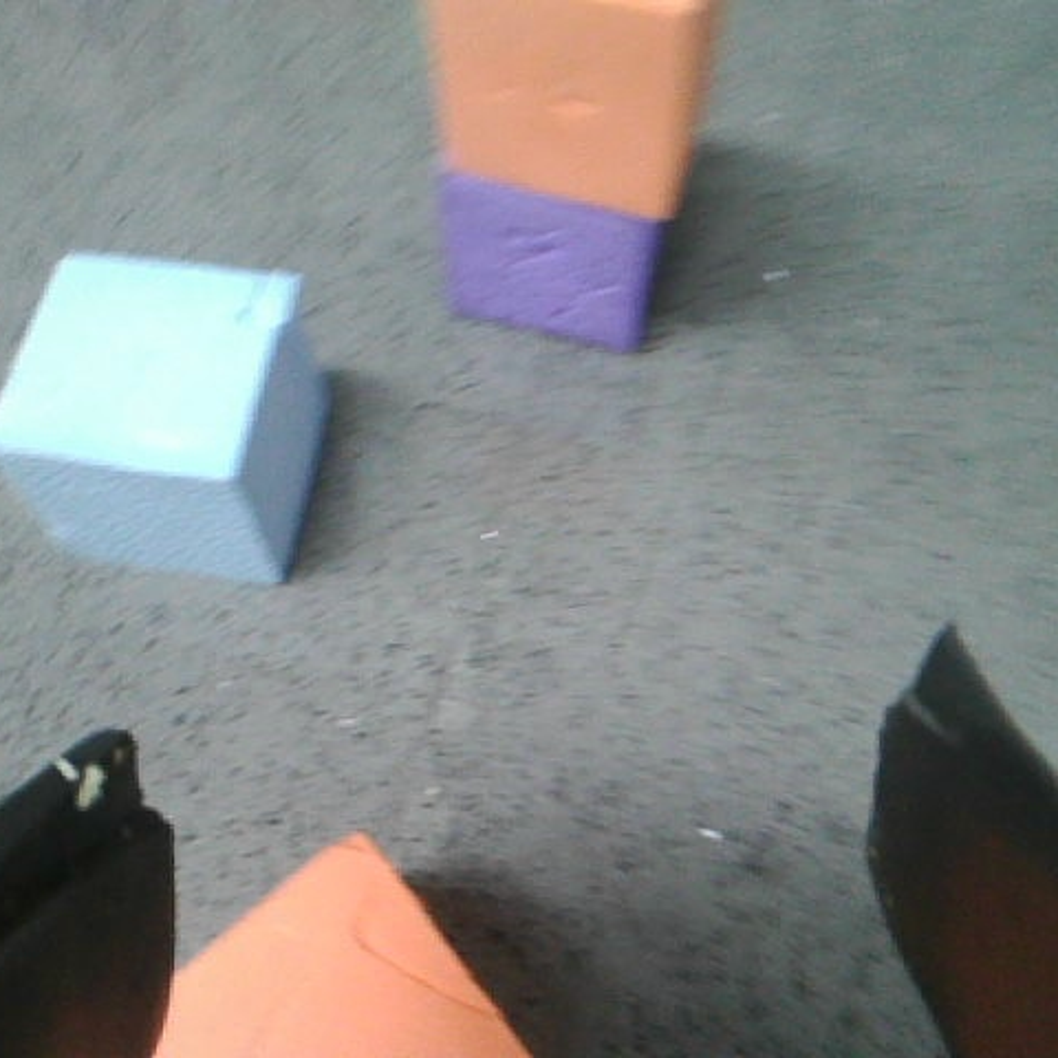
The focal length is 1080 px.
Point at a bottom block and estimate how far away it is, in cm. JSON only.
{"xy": [545, 263], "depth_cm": 31.0}
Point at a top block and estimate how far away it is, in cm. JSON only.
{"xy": [569, 98], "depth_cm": 25.7}
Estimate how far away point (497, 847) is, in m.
0.261
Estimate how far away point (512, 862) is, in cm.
26.0
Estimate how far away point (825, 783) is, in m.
0.270
